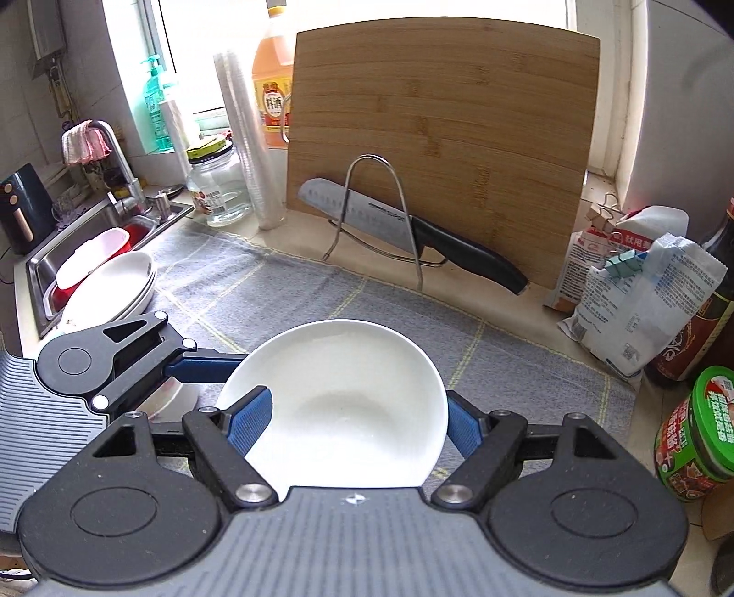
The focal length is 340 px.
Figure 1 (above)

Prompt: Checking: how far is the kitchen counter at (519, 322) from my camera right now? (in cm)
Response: 33.2

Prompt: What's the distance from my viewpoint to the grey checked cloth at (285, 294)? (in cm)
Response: 40.9

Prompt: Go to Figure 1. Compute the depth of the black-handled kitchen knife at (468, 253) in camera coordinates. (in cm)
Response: 30.8

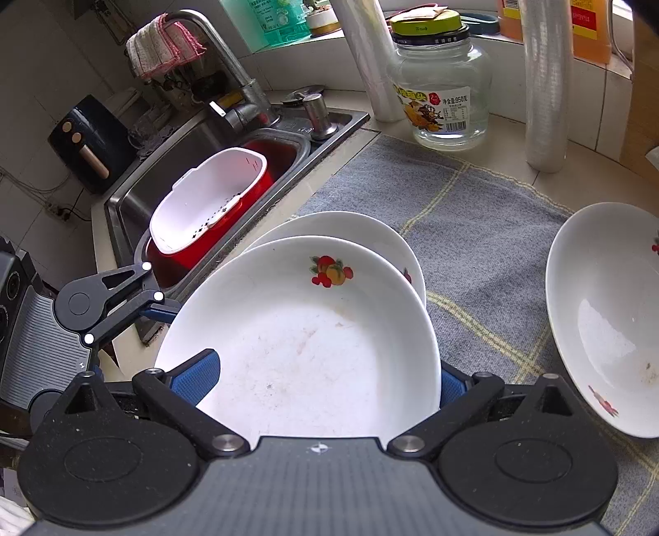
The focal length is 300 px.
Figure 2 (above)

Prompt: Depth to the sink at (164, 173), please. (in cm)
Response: 75.2

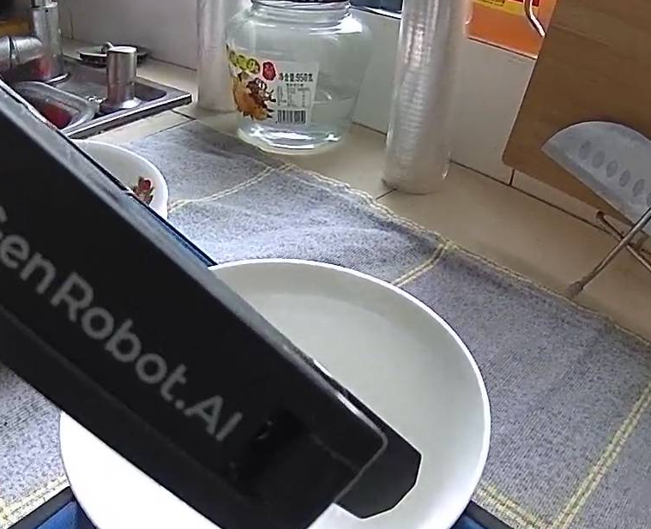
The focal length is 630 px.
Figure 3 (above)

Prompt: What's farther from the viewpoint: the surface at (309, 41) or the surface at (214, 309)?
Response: surface at (309, 41)

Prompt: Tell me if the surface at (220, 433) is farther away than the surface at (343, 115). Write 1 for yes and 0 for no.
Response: 0

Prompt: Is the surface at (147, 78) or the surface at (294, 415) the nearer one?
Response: surface at (294, 415)

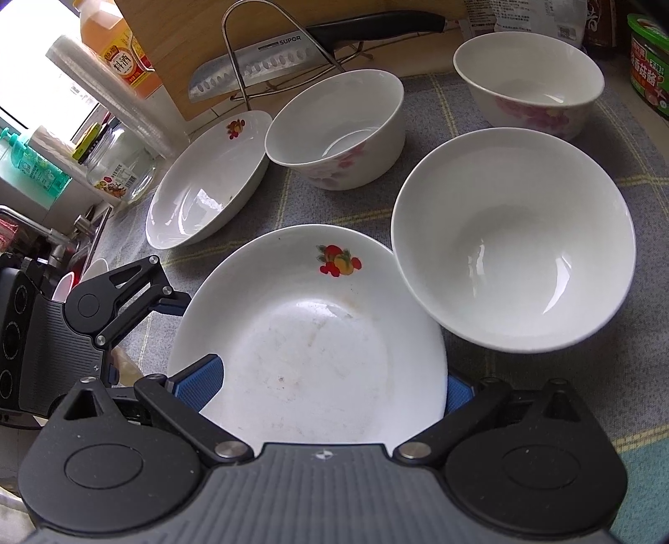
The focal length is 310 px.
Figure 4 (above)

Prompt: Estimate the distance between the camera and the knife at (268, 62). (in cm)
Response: 26.3

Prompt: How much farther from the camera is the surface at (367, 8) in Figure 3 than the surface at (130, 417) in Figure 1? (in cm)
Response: 44.7

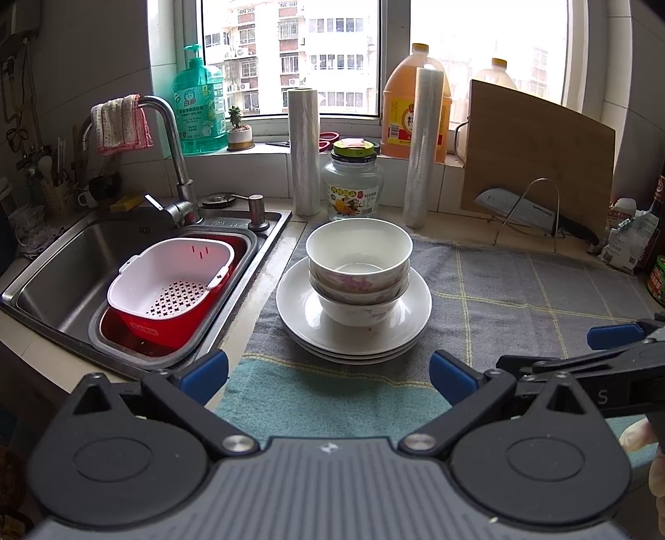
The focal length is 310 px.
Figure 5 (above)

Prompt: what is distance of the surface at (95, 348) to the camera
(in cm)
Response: 35.2

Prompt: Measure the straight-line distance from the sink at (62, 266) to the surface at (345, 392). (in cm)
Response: 76.9

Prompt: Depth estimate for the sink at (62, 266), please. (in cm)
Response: 57.9

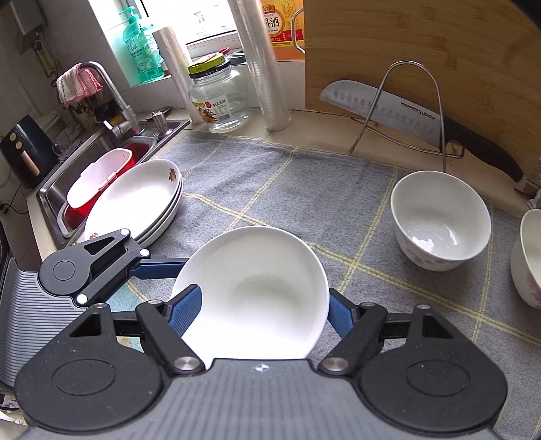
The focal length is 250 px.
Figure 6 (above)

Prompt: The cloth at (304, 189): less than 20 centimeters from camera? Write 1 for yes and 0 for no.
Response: 0

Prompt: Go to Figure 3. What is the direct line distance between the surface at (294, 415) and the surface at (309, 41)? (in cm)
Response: 43.9

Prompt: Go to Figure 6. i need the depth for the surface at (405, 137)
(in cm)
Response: 32.6

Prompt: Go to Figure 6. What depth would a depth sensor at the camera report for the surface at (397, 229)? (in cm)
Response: 20.1

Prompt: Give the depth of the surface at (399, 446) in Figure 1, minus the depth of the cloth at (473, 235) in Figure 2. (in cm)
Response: -9.1

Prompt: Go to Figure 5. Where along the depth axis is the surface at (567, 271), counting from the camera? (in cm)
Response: 46.6

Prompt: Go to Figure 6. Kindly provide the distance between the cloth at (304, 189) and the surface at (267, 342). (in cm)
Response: 21.7

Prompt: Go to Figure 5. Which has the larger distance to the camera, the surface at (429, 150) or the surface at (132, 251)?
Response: surface at (132, 251)

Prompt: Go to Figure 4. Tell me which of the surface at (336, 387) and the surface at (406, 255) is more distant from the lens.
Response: surface at (336, 387)

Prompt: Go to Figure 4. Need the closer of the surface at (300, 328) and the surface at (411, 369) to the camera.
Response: surface at (411, 369)

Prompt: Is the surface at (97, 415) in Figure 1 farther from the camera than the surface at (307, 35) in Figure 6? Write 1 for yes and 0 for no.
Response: 0

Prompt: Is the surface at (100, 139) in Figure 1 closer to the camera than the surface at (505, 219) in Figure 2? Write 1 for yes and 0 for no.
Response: 0

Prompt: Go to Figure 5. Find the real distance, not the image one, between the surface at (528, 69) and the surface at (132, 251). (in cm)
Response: 113.8

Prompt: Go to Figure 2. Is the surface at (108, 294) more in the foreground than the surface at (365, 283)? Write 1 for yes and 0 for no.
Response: 0

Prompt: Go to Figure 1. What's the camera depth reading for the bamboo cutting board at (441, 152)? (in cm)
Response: 30.3

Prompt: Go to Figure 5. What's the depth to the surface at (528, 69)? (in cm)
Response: 51.8

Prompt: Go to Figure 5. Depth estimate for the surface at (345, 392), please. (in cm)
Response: 30.4

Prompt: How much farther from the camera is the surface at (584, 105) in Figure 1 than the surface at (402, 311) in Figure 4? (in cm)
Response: 6.2

